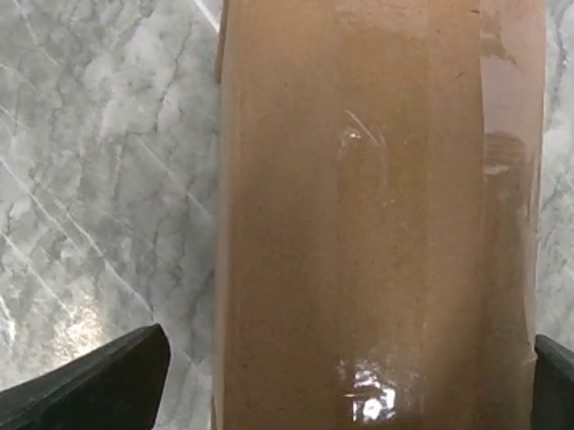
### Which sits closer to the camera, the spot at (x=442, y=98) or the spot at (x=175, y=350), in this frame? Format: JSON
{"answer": "spot at (x=442, y=98)"}

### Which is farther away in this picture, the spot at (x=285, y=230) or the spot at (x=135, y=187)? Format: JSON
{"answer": "spot at (x=135, y=187)"}

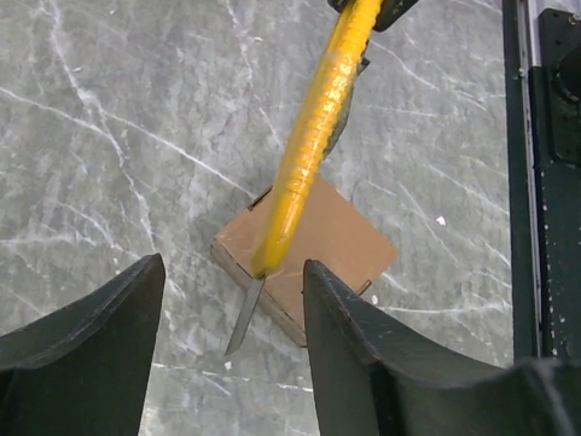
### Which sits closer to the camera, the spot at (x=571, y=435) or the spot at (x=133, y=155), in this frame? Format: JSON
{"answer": "spot at (x=571, y=435)"}

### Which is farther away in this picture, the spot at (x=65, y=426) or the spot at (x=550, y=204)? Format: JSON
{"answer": "spot at (x=550, y=204)"}

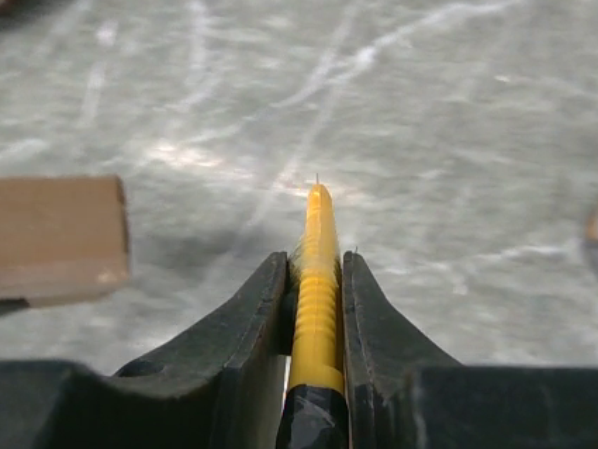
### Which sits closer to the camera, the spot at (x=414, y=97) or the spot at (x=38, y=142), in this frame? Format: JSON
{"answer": "spot at (x=414, y=97)"}

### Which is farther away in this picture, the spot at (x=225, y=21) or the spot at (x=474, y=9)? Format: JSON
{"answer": "spot at (x=225, y=21)"}

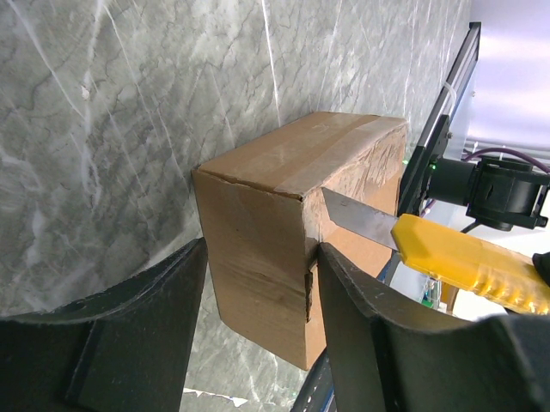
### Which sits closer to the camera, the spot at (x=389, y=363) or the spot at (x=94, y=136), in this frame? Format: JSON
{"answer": "spot at (x=389, y=363)"}

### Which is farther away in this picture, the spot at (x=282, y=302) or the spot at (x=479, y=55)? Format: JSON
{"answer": "spot at (x=479, y=55)"}

